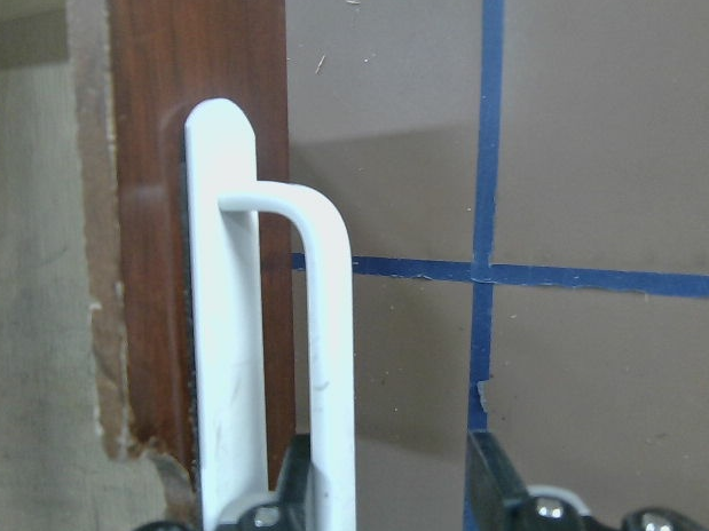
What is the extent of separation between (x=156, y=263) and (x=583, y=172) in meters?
0.195

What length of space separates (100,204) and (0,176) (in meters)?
0.133

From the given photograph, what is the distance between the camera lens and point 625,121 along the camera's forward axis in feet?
0.754

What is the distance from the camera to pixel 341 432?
12.9 cm

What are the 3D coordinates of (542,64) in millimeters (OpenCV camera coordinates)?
(85, -91, 242)

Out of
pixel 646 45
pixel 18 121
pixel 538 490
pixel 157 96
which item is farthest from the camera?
pixel 538 490

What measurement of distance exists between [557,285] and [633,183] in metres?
0.055

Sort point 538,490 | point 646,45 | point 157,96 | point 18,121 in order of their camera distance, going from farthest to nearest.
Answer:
point 538,490 > point 646,45 > point 18,121 > point 157,96

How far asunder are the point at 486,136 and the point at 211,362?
0.181 m

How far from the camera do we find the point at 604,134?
23.4cm

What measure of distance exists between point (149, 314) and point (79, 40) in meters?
0.057

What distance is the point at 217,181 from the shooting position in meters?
0.128

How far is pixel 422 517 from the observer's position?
0.283 meters

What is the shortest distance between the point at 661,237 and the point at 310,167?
0.175 m

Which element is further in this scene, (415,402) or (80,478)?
(415,402)

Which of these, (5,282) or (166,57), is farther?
(5,282)

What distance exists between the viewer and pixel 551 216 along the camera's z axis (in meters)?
0.245

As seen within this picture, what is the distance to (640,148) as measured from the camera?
0.228 meters

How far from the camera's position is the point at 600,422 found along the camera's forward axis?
0.796 ft

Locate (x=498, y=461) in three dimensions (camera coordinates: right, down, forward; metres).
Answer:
(0.037, 0.051, 0.137)

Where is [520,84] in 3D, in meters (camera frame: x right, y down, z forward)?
(0.077, -0.084, 0.246)

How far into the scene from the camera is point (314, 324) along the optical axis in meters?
0.126

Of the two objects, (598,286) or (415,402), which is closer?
(598,286)
